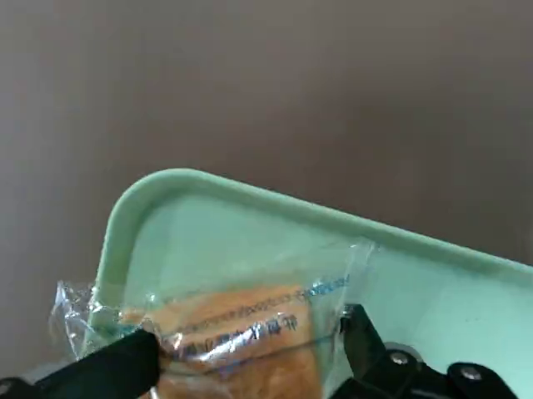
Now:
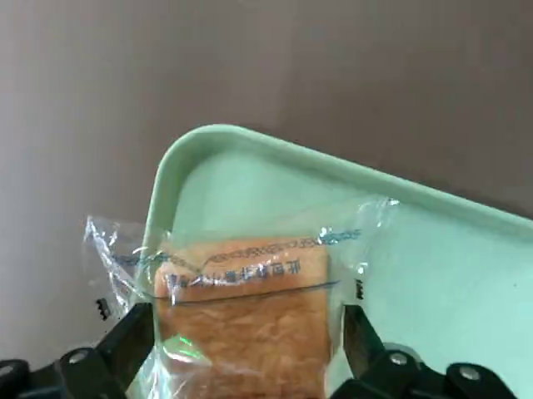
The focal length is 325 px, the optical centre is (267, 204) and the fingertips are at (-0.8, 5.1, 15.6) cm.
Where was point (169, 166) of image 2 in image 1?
[123, 214]
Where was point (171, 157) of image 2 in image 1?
[125, 204]
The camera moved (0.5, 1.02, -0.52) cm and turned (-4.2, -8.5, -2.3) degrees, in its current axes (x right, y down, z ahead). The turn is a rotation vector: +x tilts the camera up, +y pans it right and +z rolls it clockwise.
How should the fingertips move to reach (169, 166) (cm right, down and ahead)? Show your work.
Same point in image 1: (123, 214)
Lens distortion: small
Without the rotation = (123, 214) rotated by (4.2, 8.5, 2.3) degrees = (178, 186)
Disparity in y = 186 - 166 = 20 px
Pixels from centre = 186 - 204 = -18 px
Depth = (focal length * move down - pixels from centre * move ahead) / disparity = (325 * 1.02 - (-18) * (-0.52)) / 20 = (331.5 - 9.36) / 20 = 322.14 / 20 = 16.1 cm
Right of the camera = (x - centre x) * depth / focal length = (169 - 267) * 16.1 / 325 = -4.9 cm
Down from the camera = (y - centre y) * depth / focal length = (166 - 204) * 16.1 / 325 = -1.9 cm
Offset = (right, down, depth) - fingertips = (-4.9, -1.9, 16.1) - (-0.8, 5.1, 15.6) = (-4.1, -7.0, 0.5) cm
Between the fingers? no
